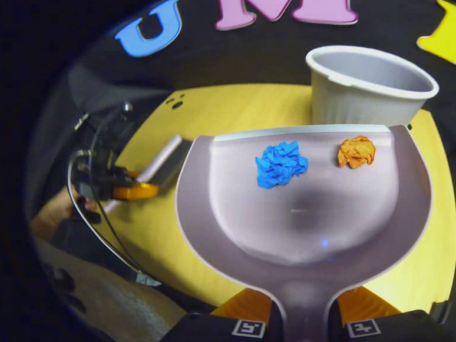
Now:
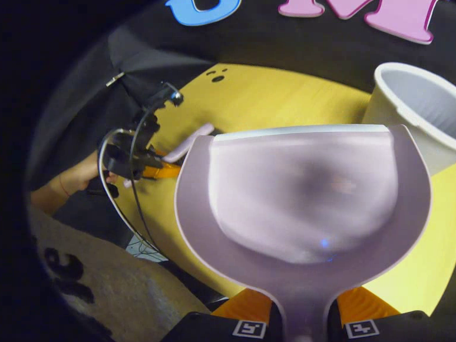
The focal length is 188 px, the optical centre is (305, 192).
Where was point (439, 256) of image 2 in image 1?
hidden
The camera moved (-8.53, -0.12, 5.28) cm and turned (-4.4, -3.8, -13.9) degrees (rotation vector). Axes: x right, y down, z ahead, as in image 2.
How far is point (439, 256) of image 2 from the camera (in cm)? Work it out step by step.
In image 1: hidden, so can't triangulate
Depth by eye ~ 33.7 cm
